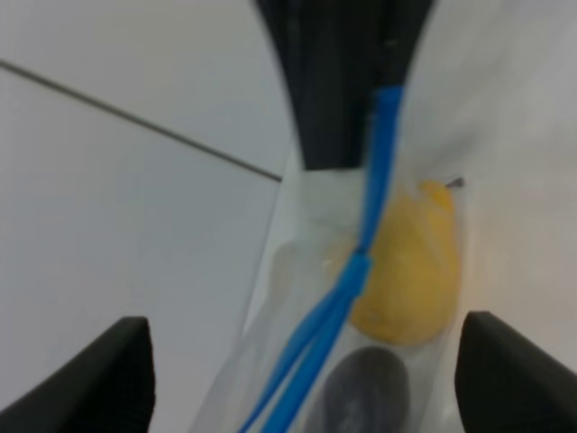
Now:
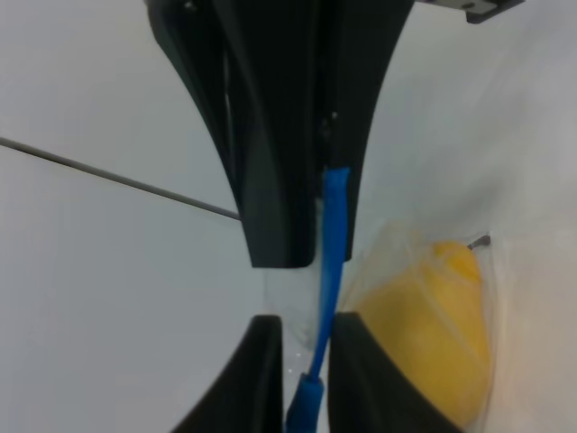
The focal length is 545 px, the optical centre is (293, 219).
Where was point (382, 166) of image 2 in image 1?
hidden
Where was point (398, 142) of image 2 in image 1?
hidden
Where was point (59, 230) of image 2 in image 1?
[43, 159]
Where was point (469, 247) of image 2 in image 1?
[446, 186]
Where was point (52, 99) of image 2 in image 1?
[36, 26]
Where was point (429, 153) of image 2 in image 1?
[413, 101]
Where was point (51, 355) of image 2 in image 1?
[37, 281]
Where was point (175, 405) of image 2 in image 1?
[157, 332]
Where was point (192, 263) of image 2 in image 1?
[174, 199]
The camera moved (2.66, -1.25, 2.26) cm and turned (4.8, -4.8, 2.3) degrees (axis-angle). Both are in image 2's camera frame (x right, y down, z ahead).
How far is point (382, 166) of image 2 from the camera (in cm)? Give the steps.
Match in image 1: hidden, so can't triangulate
Estimated depth: about 45.3 cm
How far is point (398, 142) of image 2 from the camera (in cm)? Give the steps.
Match in image 1: hidden, so can't triangulate
Estimated depth: about 44.4 cm
